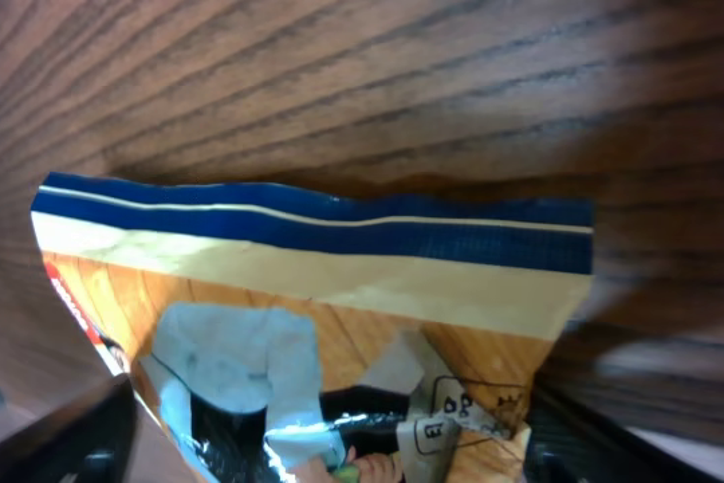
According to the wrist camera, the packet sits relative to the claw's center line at 1.0 in up.
